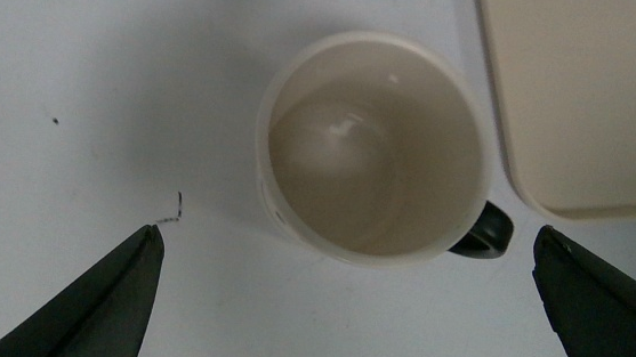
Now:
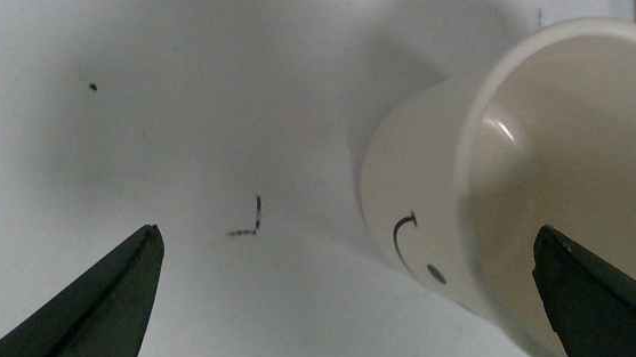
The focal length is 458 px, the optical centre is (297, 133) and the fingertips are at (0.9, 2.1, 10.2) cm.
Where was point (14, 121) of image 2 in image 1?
out of view
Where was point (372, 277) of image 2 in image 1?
[273, 249]
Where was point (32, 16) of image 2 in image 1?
[12, 75]
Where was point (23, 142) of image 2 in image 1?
[5, 163]
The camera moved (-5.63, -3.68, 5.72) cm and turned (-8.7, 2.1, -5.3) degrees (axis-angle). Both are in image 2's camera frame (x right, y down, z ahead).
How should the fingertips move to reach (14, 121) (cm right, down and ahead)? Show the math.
Same point in image 1: out of view, so can't triangulate
Depth by eye ≈ 16.8 cm
Right of the camera = (x − centre x) × depth ÷ focal length = (14 − 297) × 16.8 ÷ 458 = -10.4 cm
Down from the camera = (y − centre y) × depth ÷ focal length = (121 − 133) × 16.8 ÷ 458 = -0.4 cm
Offset = (right, down, depth) − fingertips = (-10.4, -0.4, 16.8) − (0.9, 2.1, 10.2) = (-11.3, -2.5, 6.6) cm
If I closed now, would that point be between the fingertips? no
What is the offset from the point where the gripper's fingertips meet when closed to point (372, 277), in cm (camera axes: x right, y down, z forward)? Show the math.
Same point in image 1: (273, 249)
Lens distortion: small
Corrected for the turn = (273, 249) rotated by (8.7, -2.1, 5.3) degrees = (250, 174)
Disparity in x = 250 − 372 = -122 px
Pixels from centre = 250 − 297 = -47 px
Depth = (focal length × move right − pixels from centre × move ahead) ÷ disparity = (458 × (-5.63) − (-47) × 5.72) ÷ (-122) = (-2578.54 − (-268.84)) ÷ (-122) = -2309.7 ÷ (-122) = 18.9 cm
Right of the camera = (x − centre x) × depth ÷ focal length = (372 − 297) × 18.9 ÷ 458 = 3.1 cm
Down from the camera = (y − centre y) × depth ÷ focal length = (277 − 133) × 18.9 ÷ 458 = 5.9 cm
Offset = (right, down, depth) − fingertips = (3.1, 5.9, 18.9) − (0.9, 2.1, 10.2) = (2.2, 3.8, 8.7) cm
If I closed now, would that point be between the fingertips? no
